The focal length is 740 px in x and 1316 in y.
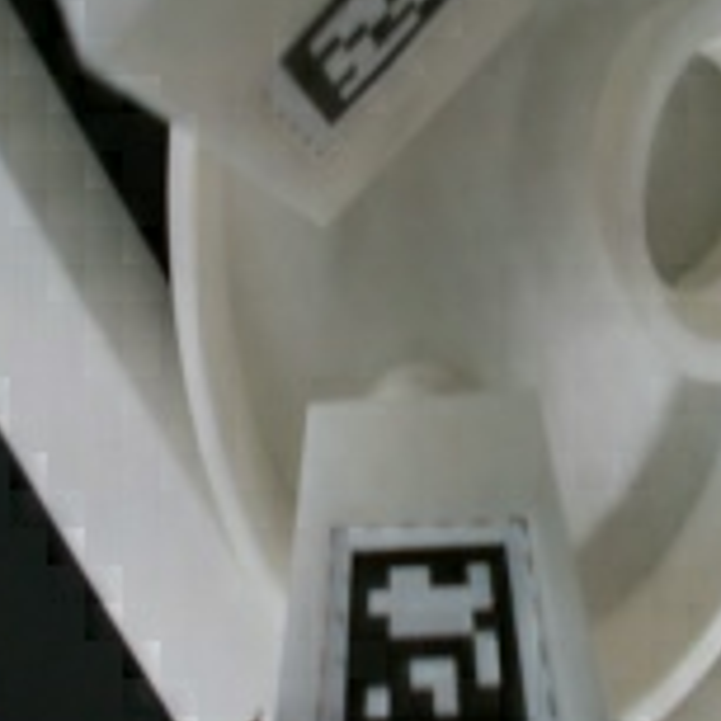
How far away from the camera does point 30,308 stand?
127 mm

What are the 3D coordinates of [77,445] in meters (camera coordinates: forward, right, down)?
(0.128, -0.048, 0.008)

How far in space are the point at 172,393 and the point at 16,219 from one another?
2.9cm

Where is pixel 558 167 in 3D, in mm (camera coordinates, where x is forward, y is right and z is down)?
(132, 35, -19)

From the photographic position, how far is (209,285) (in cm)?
12.2

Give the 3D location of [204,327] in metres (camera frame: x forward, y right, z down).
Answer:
(0.120, -0.025, -0.003)

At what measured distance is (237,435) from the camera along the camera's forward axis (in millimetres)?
124

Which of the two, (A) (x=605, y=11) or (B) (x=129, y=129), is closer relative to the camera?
(A) (x=605, y=11)

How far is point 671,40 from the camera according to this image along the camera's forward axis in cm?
10.6

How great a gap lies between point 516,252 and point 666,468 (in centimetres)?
3.5

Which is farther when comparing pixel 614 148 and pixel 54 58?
pixel 54 58

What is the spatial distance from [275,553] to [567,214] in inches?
2.42

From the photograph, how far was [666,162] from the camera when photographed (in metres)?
0.129

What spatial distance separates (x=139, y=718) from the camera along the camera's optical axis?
164 mm

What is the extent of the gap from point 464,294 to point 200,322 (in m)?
0.048

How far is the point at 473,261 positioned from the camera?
0.444 ft

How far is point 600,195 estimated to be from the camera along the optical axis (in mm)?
121

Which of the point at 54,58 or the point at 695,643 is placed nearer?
the point at 695,643

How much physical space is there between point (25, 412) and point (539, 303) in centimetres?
9.0

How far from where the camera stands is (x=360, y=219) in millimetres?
135

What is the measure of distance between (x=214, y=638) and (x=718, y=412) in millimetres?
91
